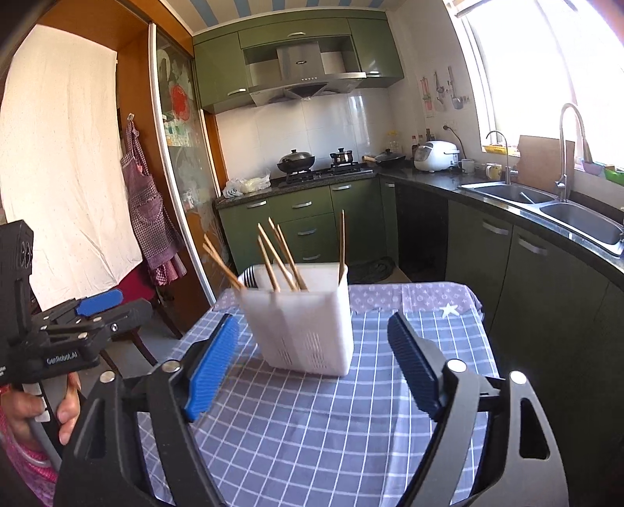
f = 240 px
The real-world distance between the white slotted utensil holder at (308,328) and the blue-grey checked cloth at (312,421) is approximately 0.129 m.
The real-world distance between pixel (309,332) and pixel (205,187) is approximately 1.675 m.
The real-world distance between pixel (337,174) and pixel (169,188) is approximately 1.254 m.
